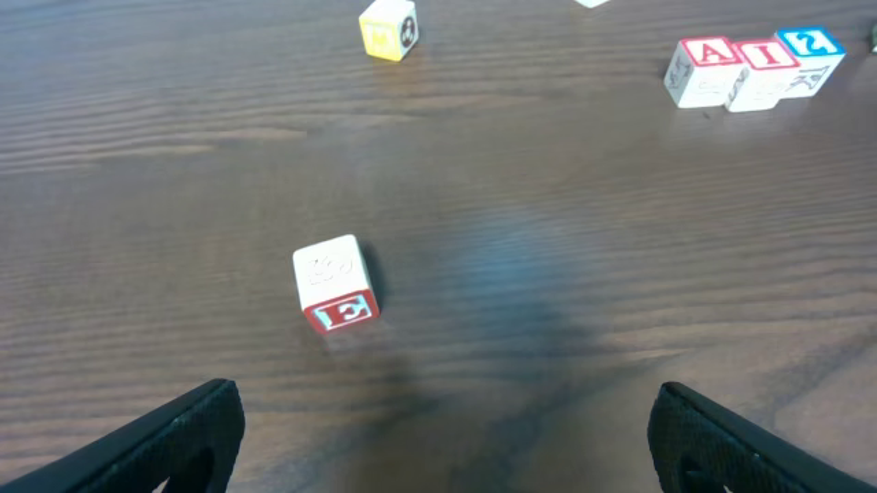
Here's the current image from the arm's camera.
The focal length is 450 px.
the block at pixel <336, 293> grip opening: 30 mm
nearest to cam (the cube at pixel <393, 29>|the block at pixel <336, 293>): The block
